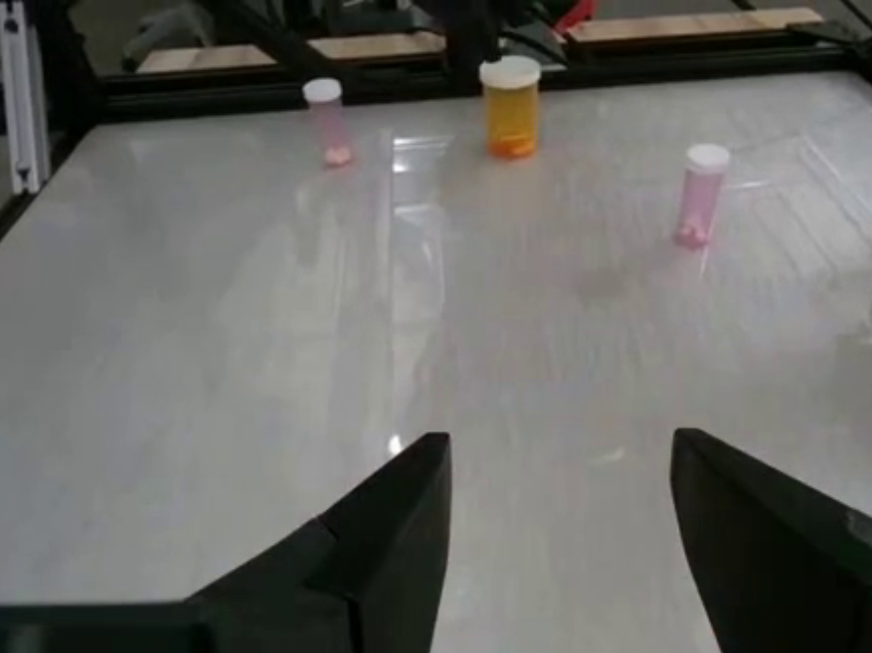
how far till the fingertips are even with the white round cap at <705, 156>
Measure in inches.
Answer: It's 12.4 in.
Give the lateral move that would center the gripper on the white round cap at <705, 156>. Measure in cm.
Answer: Just about 10.5 cm to the right.
